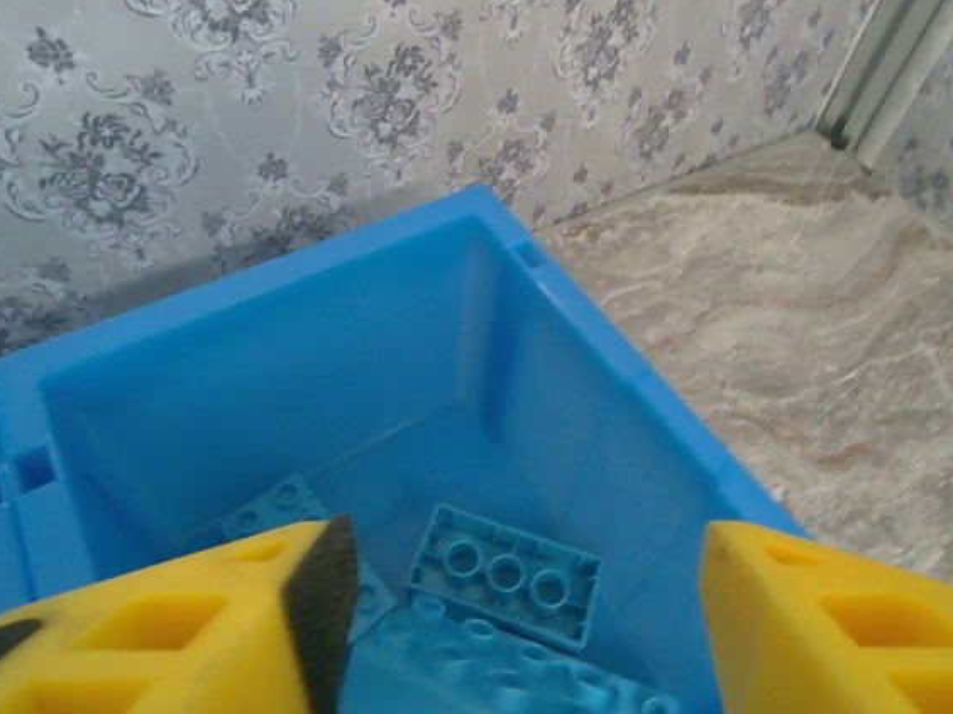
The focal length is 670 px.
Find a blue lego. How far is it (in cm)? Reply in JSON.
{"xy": [493, 571], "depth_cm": 23.3}
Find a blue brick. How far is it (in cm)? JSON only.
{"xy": [432, 659], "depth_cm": 20.1}
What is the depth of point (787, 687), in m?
0.066
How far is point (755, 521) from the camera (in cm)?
16.0
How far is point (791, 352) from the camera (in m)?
0.342
